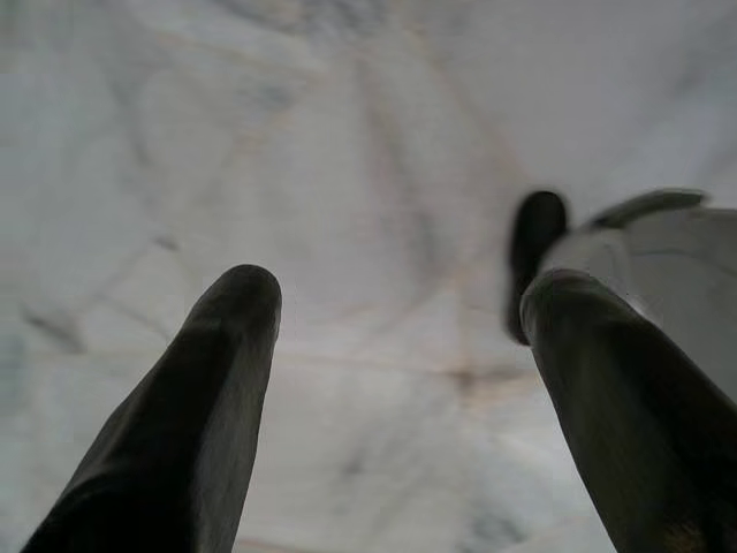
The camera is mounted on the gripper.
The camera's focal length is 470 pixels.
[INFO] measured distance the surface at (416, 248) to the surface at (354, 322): 5 inches
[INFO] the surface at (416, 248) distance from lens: 24 inches
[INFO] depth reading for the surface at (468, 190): 23 inches
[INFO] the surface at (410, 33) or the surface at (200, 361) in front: the surface at (200, 361)
